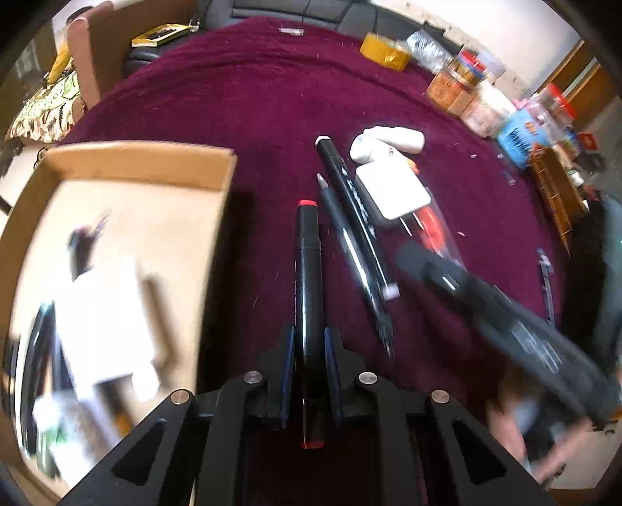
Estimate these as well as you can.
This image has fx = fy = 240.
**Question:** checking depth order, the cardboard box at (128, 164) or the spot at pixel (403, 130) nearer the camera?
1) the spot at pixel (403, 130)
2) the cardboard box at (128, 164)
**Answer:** 2

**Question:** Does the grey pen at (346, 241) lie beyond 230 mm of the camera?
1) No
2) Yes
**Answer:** 1

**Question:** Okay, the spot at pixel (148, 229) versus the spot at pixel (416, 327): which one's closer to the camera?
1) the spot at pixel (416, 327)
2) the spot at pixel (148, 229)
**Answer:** 2

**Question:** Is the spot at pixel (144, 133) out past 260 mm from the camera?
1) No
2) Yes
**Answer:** 1

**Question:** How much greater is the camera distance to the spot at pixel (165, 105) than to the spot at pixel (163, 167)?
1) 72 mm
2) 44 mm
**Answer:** 2

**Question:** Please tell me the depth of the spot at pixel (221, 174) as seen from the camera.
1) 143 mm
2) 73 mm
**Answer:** 1

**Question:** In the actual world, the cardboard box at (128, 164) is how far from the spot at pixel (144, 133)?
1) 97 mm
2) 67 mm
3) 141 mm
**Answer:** 2

